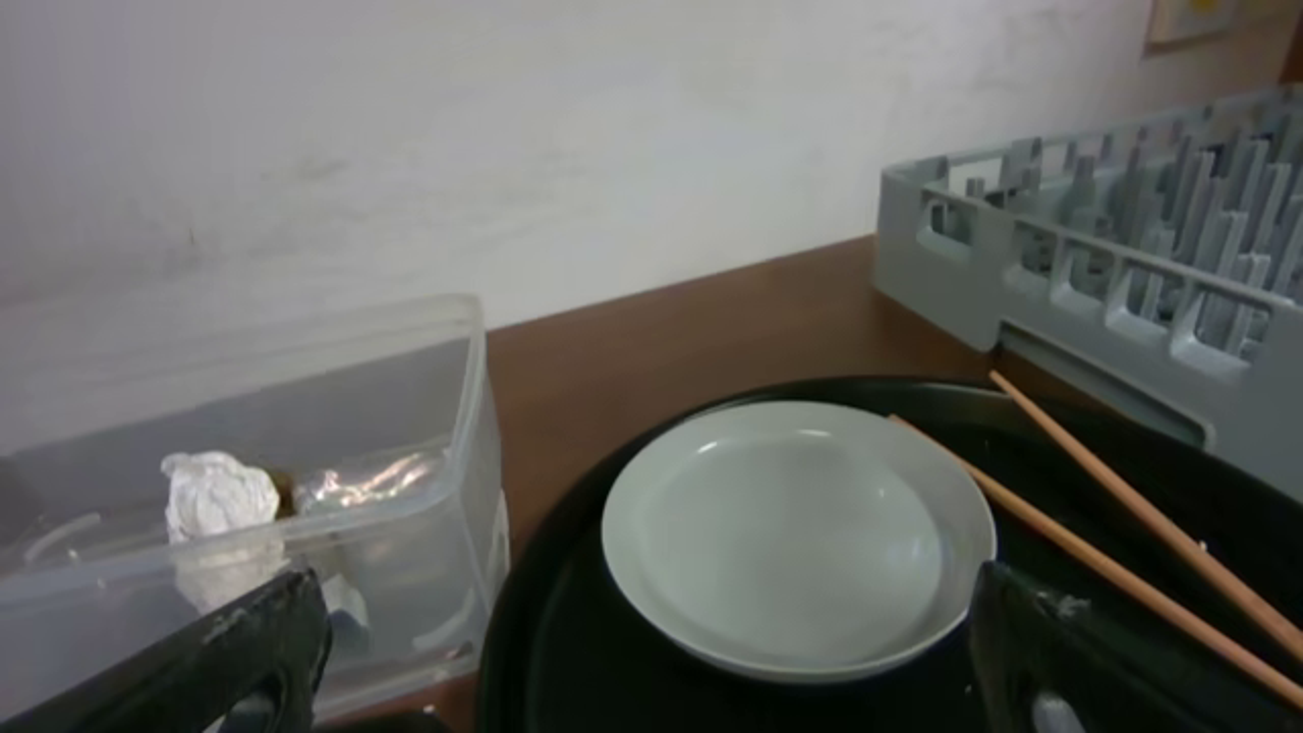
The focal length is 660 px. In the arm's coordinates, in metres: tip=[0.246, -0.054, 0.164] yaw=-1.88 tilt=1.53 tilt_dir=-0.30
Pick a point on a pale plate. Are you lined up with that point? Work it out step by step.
Pale plate: pixel (797, 532)
Spot straight below the gripper: below the image
Offset right in the image ≈ 0.054 m
Offset up in the image ≈ 0.196 m
Image right, in the arm's axes = (cos(yaw), sin(yaw)) = (cos(-1.88), sin(-1.88)) = (-0.304, -0.953)
Image up, in the arm's axes = (-sin(yaw), cos(yaw)) = (0.953, -0.304)
Move = offset right * image right + offset up * image up = 0.054 * (-0.304, -0.953) + 0.196 * (0.953, -0.304) = (0.170, -0.111) m
New position = tip + move = (0.246, -0.054) + (0.170, -0.111) = (0.416, -0.165) m
Distance to move = sqrt(0.170^2 + (-0.111)^2) = 0.203 m
Lined up (within 0.02 m)? 0.203 >= 0.02, so no
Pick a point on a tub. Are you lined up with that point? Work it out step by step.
Tub: pixel (408, 408)
Spot straight below the gripper: below the image
Offset right in the image ≈ -0.175 m
Offset up in the image ≈ 0.291 m
Image right, in the arm's axes = (cos(yaw), sin(yaw)) = (cos(-1.88), sin(-1.88)) = (-0.304, -0.953)
Image up, in the arm's axes = (-sin(yaw), cos(yaw)) = (0.953, -0.304)
Move = offset right * image right + offset up * image up = -0.175 * (-0.304, -0.953) + 0.291 * (0.953, -0.304) = (0.331, 0.078) m
New position = tip + move = (0.246, -0.054) + (0.331, 0.078) = (0.577, 0.024) m
Distance to move = sqrt(0.331^2 + 0.078^2) = 0.340 m
Lined up (within 0.02 m)? 0.340 >= 0.02, so no
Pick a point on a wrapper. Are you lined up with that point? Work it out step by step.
Wrapper: pixel (220, 495)
Spot straight below the gripper: below the image
Offset right in the image ≈ -0.252 m
Offset up in the image ≈ 0.211 m
Image right, in the arm's axes = (cos(yaw), sin(yaw)) = (cos(-1.88), sin(-1.88)) = (-0.304, -0.953)
Image up, in the arm's axes = (-sin(yaw), cos(yaw)) = (0.953, -0.304)
Move = offset right * image right + offset up * image up = -0.252 * (-0.304, -0.953) + 0.211 * (0.953, -0.304) = (0.278, 0.176) m
New position = tip + move = (0.246, -0.054) + (0.278, 0.176) = (0.524, 0.122) m
Distance to move = sqrt(0.278^2 + 0.176^2) = 0.329 m
Lined up (within 0.02 m)? 0.329 >= 0.02, so no
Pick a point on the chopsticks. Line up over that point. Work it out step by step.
Chopsticks: pixel (1128, 499)
Spot straight below the gripper: below the image
Offset right in the image ≈ 0.209 m
Offset up in the image ≈ 0.178 m
Image right, in the arm's axes = (cos(yaw), sin(yaw)) = (cos(-1.88), sin(-1.88)) = (-0.304, -0.953)
Image up, in the arm's axes = (-sin(yaw), cos(yaw)) = (0.953, -0.304)
Move = offset right * image right + offset up * image up = 0.209 * (-0.304, -0.953) + 0.178 * (0.953, -0.304) = (0.106, -0.253) m
New position = tip + move = (0.246, -0.054) + (0.106, -0.253) = (0.352, -0.307) m
Distance to move = sqrt(0.106^2 + (-0.253)^2) = 0.274 m
Lined up to begin with (within 0.02 m)? 0.274 >= 0.02, so no
